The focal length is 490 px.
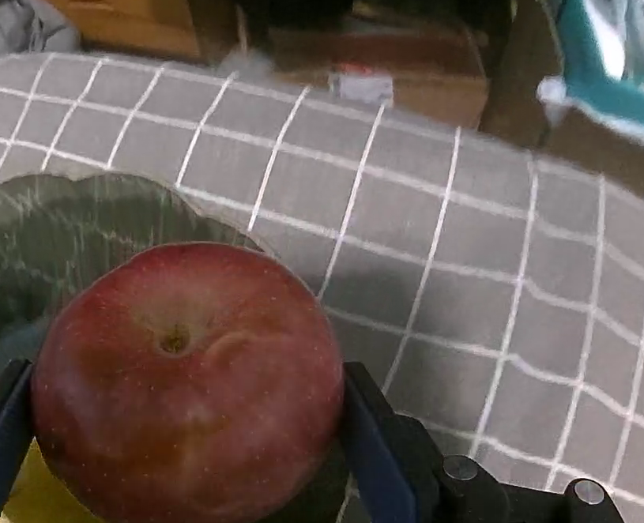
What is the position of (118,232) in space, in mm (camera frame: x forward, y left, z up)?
(217, 96, 14)

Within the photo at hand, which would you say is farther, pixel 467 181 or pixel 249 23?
pixel 249 23

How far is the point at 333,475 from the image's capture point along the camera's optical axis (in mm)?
134

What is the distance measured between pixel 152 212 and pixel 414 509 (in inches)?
6.99

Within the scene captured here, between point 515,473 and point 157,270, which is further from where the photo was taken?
point 515,473

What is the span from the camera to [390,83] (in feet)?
1.784

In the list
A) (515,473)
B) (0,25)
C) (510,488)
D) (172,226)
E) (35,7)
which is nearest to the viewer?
(510,488)

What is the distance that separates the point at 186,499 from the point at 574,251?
18.9cm

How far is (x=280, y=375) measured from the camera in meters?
0.090

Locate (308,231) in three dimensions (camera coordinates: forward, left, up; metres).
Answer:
(0.215, 0.006, 0.013)

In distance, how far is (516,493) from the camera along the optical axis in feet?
0.261

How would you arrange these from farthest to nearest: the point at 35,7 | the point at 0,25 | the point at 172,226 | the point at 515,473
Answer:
the point at 35,7
the point at 0,25
the point at 172,226
the point at 515,473

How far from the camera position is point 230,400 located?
8.4 centimetres

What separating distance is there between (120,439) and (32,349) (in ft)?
0.516

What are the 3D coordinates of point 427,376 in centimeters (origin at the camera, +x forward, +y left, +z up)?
(18.3, -4.3, -4.4)

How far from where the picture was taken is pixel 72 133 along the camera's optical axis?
9.22 inches

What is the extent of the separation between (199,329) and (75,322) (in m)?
0.027

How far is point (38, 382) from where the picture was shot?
0.279 feet

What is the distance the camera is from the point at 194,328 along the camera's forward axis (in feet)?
0.305

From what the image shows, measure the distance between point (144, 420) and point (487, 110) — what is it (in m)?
0.576

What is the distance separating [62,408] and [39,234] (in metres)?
0.175

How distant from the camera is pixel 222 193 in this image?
0.219 meters

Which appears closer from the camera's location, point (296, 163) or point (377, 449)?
point (377, 449)
